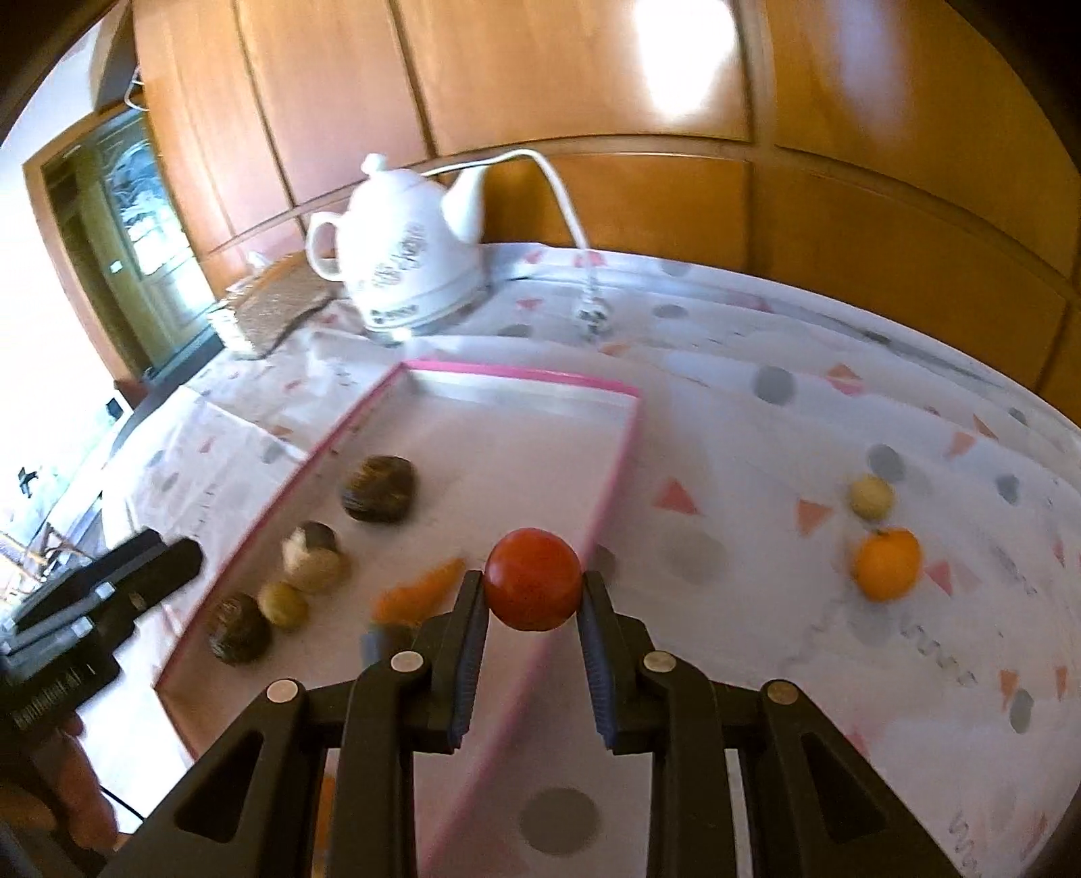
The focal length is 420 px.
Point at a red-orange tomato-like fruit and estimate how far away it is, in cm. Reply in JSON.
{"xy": [531, 571], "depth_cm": 10.8}
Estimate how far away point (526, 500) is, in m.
0.225
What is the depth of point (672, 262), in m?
0.342
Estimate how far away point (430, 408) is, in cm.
29.5
